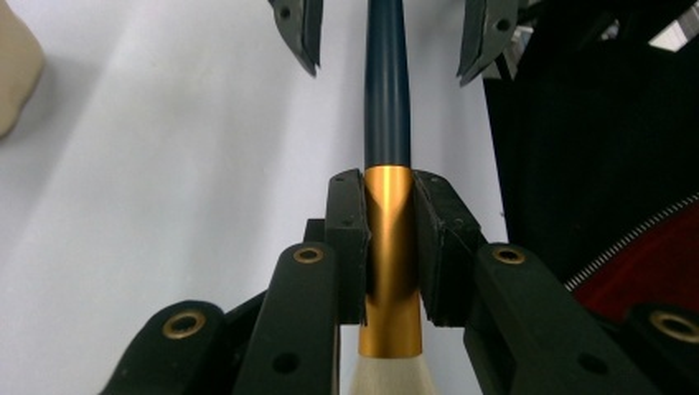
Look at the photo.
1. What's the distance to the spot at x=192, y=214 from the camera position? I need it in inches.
7.9 in.
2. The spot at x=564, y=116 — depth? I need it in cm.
24.5 cm.
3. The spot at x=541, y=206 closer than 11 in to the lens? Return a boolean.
True
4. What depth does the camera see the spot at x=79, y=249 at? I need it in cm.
18.4 cm.
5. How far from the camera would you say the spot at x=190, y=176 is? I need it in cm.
20.9 cm.
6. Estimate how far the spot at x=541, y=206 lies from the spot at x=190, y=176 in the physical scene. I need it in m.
0.217 m.
